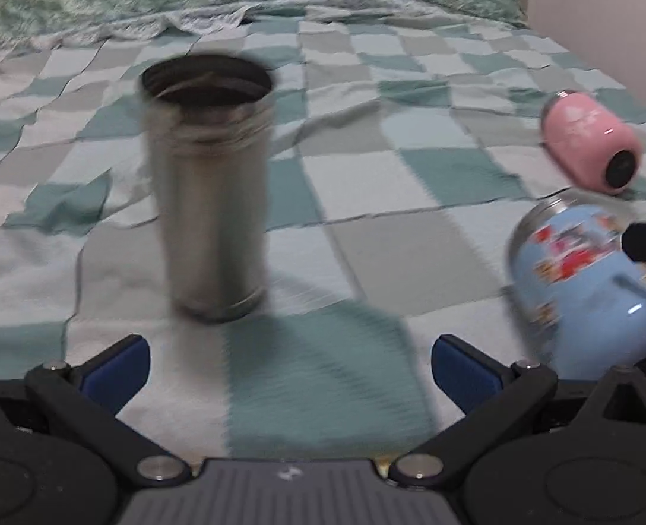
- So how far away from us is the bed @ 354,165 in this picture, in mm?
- 414 mm
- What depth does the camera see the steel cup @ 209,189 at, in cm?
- 19.5 cm
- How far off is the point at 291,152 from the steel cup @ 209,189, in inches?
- 9.6 in
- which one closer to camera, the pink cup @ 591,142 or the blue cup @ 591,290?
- the blue cup
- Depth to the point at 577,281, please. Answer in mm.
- 204 mm
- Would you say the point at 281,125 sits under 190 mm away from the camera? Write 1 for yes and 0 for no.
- 0
